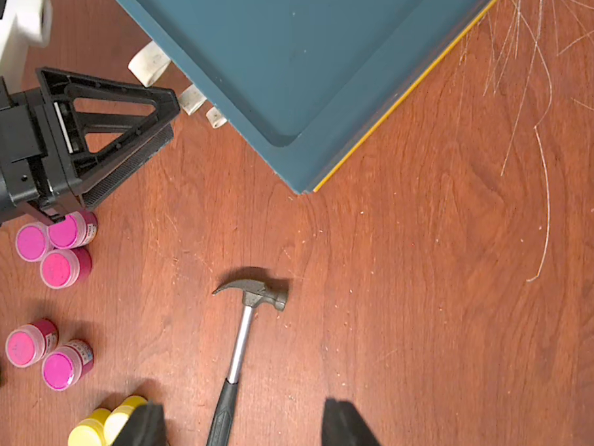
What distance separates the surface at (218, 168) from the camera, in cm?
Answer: 38.9
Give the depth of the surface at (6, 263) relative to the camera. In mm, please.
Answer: 412
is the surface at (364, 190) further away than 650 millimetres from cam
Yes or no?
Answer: No
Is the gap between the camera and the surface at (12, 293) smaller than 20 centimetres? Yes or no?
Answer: No
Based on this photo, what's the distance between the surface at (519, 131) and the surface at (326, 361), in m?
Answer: 0.235
